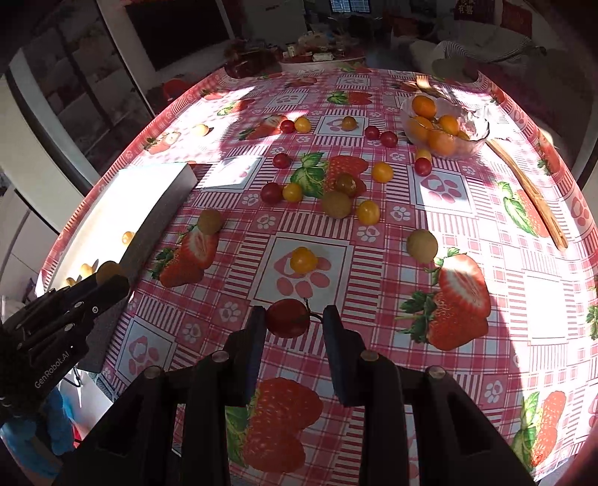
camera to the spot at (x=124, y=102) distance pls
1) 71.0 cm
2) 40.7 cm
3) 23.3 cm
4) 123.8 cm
4

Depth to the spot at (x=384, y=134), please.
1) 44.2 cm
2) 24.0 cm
2

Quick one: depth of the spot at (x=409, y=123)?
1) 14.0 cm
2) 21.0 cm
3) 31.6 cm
2

